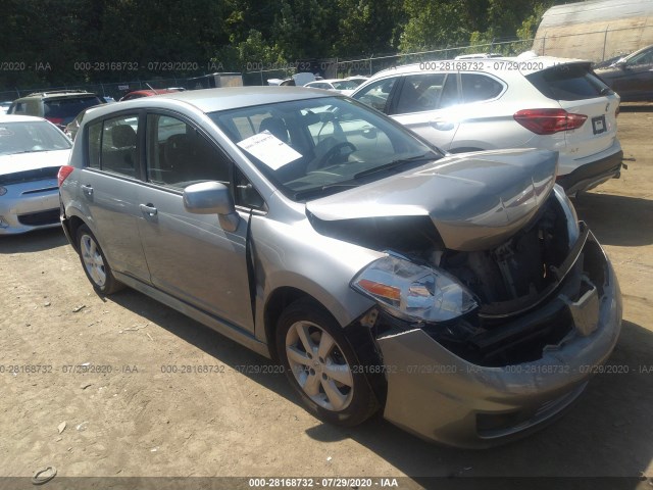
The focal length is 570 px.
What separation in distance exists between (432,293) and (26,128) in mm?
8396

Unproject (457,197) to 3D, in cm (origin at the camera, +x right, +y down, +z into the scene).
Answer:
(64, -23, 276)

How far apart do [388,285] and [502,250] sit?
2.69 ft

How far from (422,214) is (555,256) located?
3.76 feet

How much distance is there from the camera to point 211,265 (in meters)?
3.56

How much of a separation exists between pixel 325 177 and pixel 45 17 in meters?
37.4

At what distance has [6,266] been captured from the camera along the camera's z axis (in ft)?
21.7

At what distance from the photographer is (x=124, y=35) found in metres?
36.4

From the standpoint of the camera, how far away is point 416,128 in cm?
627

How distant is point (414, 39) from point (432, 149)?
31463 mm

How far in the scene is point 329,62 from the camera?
33.0 metres

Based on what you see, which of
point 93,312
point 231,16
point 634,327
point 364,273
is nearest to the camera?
point 364,273

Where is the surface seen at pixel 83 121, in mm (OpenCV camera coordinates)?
(-2200, -1112, 5129)

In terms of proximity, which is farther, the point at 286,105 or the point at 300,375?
the point at 286,105

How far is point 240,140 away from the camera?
11.4ft

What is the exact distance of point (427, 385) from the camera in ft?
8.22

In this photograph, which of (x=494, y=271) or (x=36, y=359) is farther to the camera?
(x=36, y=359)

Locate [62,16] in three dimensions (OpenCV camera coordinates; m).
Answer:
(-16.14, -13.96, 34.72)

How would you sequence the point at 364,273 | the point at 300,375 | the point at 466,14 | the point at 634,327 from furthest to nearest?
the point at 466,14, the point at 634,327, the point at 300,375, the point at 364,273

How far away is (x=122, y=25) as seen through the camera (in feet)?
120

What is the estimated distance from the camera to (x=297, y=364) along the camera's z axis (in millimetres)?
3217

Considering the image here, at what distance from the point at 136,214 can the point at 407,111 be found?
11.9 feet

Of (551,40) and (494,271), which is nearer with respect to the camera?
(494,271)
